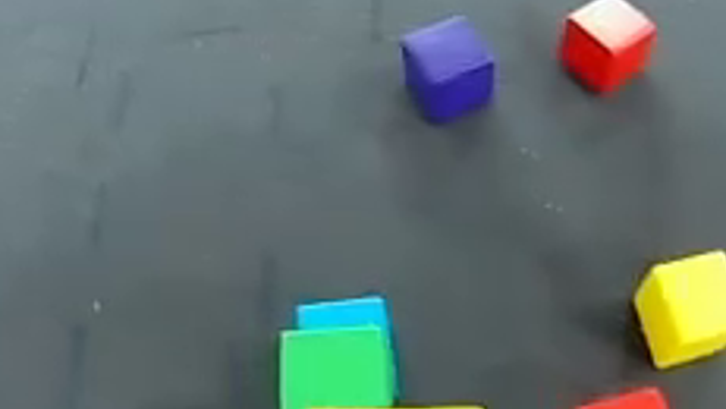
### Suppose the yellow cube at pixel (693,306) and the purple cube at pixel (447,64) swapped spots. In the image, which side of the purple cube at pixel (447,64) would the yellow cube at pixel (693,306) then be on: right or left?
Left.

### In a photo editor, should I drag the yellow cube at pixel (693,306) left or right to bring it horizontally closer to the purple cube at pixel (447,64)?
Left.

